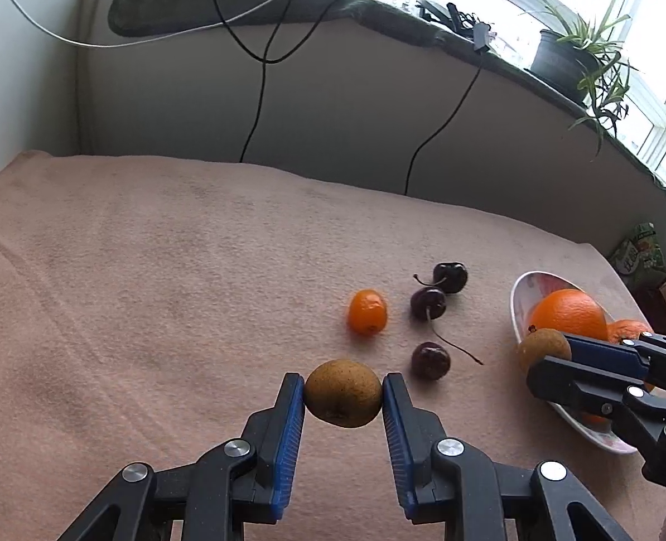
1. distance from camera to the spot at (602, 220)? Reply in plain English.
Around 62.5 cm.
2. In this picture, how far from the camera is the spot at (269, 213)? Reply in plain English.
Roughly 27.1 cm from the viewpoint.
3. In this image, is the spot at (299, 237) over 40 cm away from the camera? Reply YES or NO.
NO
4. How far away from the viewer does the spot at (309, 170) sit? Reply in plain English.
Depth: 46.9 cm.
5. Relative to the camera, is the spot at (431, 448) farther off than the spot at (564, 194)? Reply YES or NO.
NO
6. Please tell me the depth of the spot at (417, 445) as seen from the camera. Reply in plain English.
About 7.8 cm from the camera.
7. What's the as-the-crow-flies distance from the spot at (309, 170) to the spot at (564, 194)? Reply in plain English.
Around 49.6 cm.
